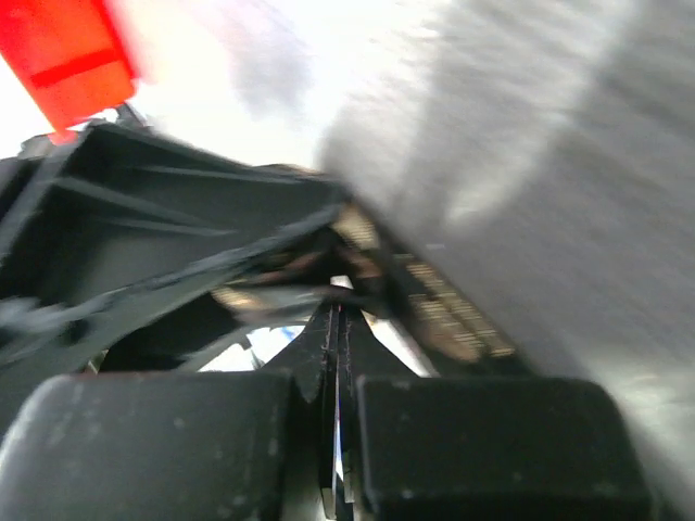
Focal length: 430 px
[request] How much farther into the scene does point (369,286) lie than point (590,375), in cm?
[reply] 4.2cm behind.
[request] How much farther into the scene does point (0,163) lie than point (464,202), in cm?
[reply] 3.3cm behind.
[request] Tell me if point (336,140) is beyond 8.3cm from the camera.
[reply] yes
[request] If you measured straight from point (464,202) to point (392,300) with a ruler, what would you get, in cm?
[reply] Around 4.5cm, point to point.
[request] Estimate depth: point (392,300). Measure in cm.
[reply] About 12.9cm from the camera.
